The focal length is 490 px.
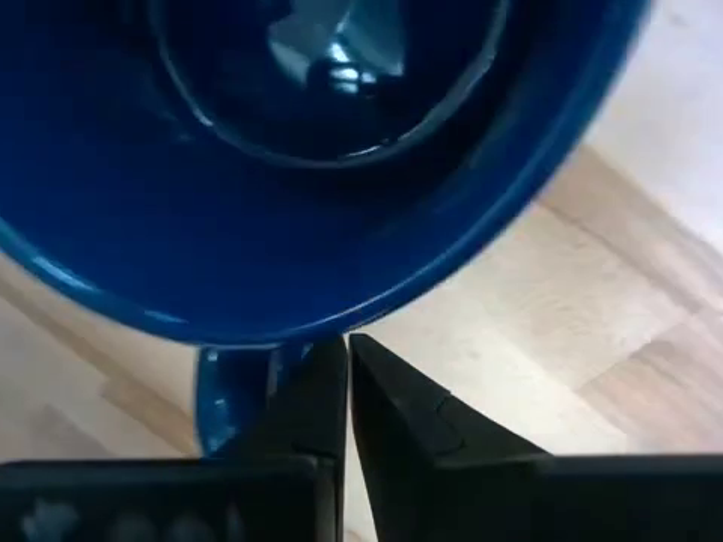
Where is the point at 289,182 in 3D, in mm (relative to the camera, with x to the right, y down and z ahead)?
(-20, -24, 132)

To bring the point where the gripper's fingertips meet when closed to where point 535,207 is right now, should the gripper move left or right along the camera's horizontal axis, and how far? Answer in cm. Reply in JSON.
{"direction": "right", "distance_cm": 4.9}

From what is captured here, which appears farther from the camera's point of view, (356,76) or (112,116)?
(356,76)

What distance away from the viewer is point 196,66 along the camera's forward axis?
0.132m

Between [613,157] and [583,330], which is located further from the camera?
[583,330]

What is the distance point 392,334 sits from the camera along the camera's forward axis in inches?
6.65

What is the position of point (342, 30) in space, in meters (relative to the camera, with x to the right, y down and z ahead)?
(-0.005, -0.062, 0.126)

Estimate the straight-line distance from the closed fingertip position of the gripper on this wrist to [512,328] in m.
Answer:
0.069

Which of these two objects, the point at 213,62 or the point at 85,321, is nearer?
the point at 213,62

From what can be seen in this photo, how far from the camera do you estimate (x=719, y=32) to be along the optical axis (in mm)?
119

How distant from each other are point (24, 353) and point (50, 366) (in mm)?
14

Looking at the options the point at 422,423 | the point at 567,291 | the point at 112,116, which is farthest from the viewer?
the point at 567,291

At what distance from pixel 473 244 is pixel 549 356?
107 millimetres

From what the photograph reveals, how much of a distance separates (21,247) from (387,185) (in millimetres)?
81

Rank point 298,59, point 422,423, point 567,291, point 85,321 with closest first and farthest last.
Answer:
point 422,423 < point 298,59 < point 567,291 < point 85,321

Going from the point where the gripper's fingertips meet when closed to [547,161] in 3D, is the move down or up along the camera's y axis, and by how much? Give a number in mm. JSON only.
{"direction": "up", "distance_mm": 32}

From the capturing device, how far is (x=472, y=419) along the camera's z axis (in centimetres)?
6.9

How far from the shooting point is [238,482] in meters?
0.034

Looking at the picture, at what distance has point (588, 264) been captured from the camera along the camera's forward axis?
0.147 metres

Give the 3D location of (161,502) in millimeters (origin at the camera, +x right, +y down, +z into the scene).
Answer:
(-14, 17, 34)

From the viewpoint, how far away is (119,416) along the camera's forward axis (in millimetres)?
214

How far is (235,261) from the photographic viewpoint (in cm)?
9.5

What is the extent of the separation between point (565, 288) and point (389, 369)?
0.284 feet

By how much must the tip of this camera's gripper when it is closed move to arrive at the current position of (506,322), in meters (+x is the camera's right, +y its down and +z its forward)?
(0.046, -0.002, 0.050)

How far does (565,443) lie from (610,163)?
96 mm

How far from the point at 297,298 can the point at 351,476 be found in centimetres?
14.5

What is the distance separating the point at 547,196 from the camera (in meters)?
0.141
